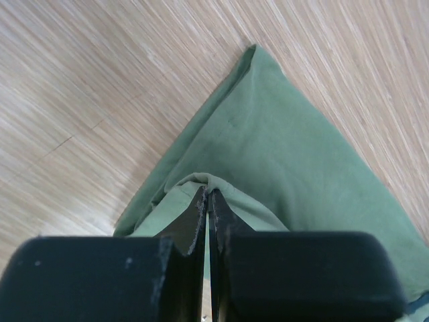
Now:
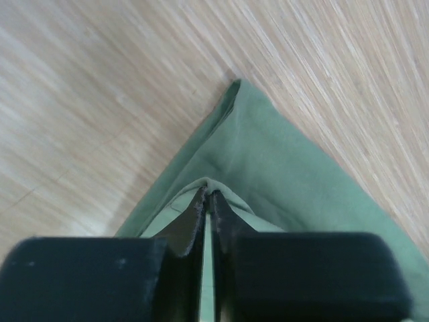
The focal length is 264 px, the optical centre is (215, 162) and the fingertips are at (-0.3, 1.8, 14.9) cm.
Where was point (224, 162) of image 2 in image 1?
[240, 120]
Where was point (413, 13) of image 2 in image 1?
out of view
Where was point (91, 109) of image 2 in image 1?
[125, 64]
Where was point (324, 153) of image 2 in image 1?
[326, 119]
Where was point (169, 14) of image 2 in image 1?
out of view
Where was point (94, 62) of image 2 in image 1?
[129, 21]
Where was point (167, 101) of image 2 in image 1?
[191, 61]
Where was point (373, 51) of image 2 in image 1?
[369, 29]
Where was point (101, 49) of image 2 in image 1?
[136, 10]
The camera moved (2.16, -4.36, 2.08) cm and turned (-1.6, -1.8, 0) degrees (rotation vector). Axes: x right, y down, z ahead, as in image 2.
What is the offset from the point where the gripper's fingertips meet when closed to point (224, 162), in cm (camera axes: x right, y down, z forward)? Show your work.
Match in image 1: (240, 120)
Lens distortion: small
Without the rotation = (240, 120) rotated by (1.6, 1.8, 0) degrees = (249, 112)
Shift in y = 112 - 162 = -50 px
Pixels from centre = 112 - 162 = -50 px
Depth = (focal length * move down - pixels from centre * move ahead) / shift = (264 * (-4.36) - (-50) * 2.08) / (-50) = (-1151.04 - (-104)) / (-50) = -1047.04 / (-50) = 20.9 cm
Right of the camera = (x - centre x) * depth / focal length = (224 - 215) * 20.9 / 264 = 0.7 cm
Down from the camera = (y - centre y) * depth / focal length = (162 - 162) * 20.9 / 264 = 0.0 cm
Offset = (right, down, depth) - fingertips = (0.7, 0.0, 20.9) - (-0.3, 1.8, 14.9) = (1.0, -1.8, 6.0) cm
Between the fingers? no
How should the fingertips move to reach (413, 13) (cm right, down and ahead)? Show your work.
Match in image 1: out of view, so can't triangulate
Depth ~ 24.2 cm
Right of the camera ~ 18.4 cm
Down from the camera ~ -13.8 cm
Offset = (right, down, depth) - fingertips = (18.4, -13.8, 24.2) - (-0.3, 1.8, 14.9) = (18.7, -15.6, 9.3) cm
Between the fingers? no
